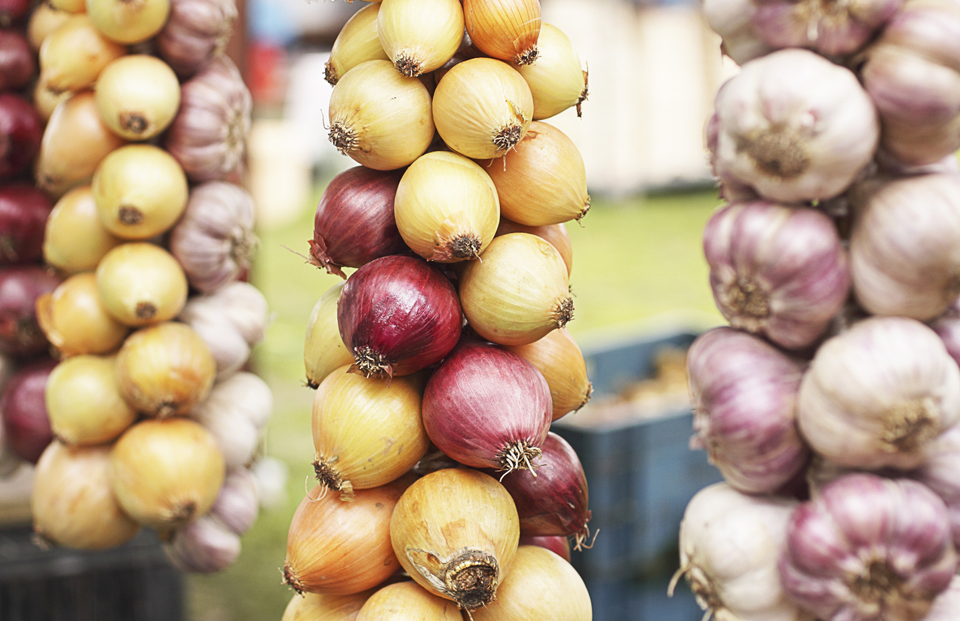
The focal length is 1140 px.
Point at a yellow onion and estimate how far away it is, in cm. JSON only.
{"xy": [456, 535], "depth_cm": 47.0}
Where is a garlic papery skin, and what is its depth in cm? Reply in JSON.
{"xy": [793, 127], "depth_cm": 43.8}
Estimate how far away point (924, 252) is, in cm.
43.6
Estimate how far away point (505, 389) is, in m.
0.482
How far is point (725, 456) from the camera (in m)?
0.471
